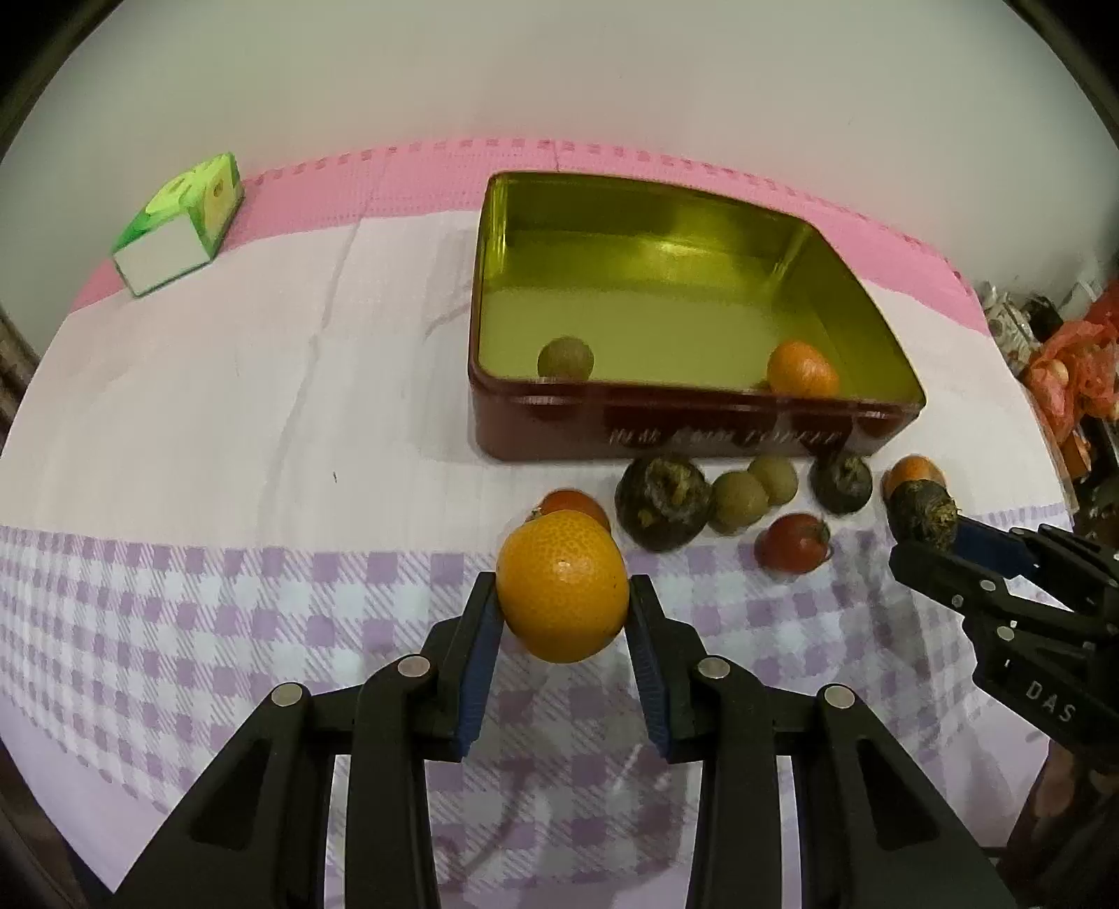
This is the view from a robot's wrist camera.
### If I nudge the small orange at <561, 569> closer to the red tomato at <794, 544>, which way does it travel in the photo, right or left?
Right

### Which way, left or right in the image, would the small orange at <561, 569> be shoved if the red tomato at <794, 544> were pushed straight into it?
Left

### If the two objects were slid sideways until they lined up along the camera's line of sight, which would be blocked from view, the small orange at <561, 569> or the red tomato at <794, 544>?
The red tomato

